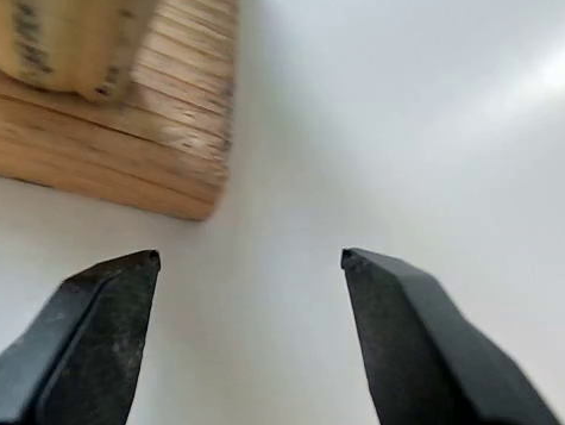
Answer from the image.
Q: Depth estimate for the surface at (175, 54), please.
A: About 11.8 centimeters.
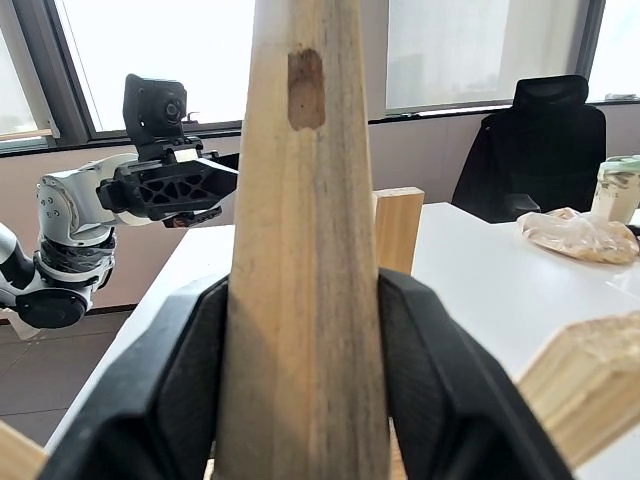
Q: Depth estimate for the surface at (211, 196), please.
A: About 19.9 centimeters.
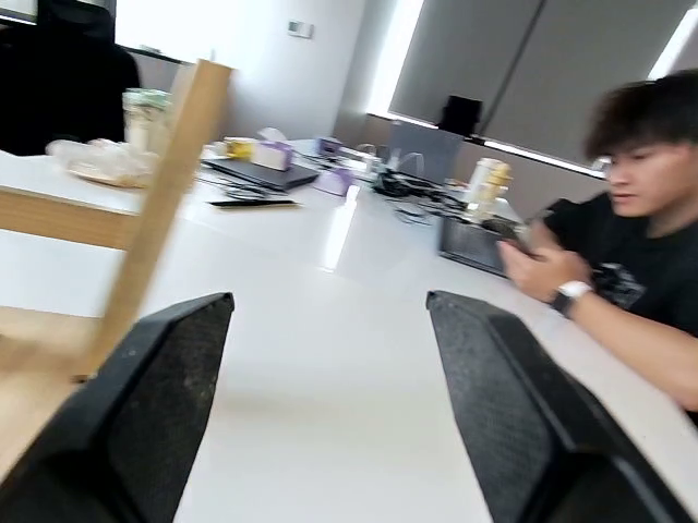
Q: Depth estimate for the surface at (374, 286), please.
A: About 44.3 centimeters.
